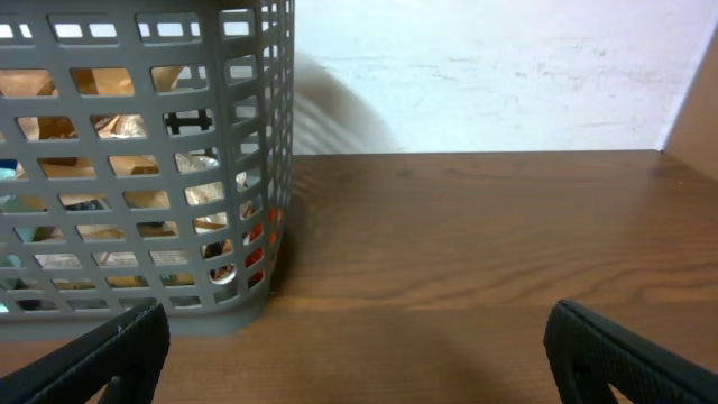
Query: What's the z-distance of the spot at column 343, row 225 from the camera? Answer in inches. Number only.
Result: 17.5
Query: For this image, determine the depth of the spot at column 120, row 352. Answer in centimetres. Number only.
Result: 7.2
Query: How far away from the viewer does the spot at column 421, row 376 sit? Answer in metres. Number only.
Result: 0.270
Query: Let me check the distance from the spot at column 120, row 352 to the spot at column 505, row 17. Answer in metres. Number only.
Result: 0.600
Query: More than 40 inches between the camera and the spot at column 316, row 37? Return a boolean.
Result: false
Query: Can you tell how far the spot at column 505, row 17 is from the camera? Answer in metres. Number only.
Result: 0.523
